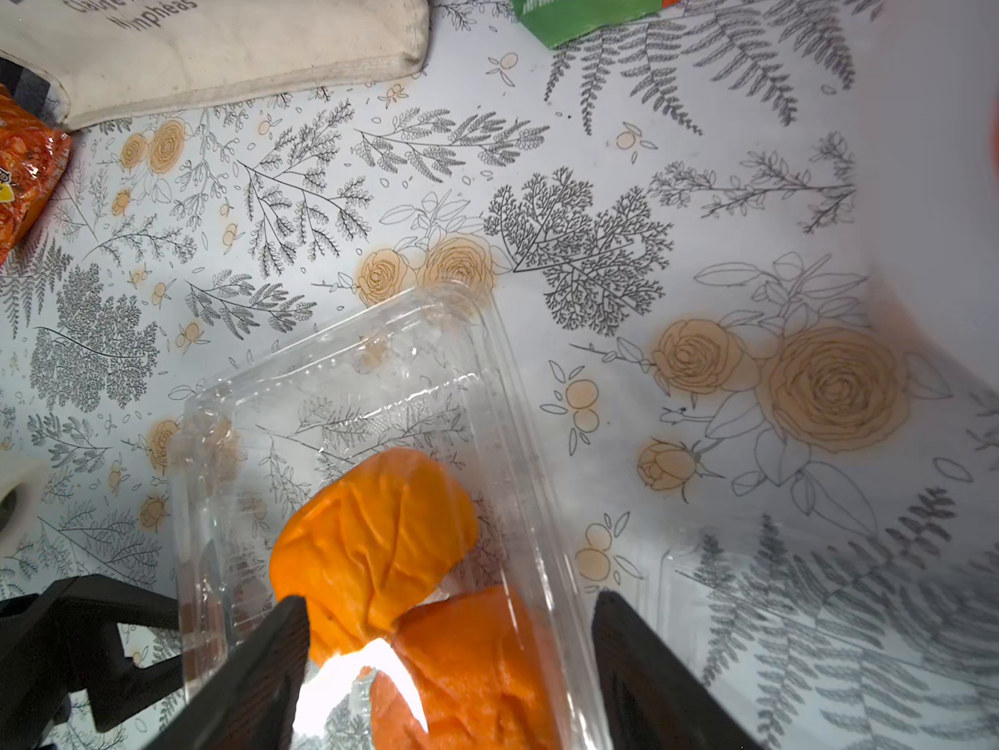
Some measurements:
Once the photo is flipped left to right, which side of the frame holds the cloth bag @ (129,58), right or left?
Right.
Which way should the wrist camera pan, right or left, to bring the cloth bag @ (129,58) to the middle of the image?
Left.
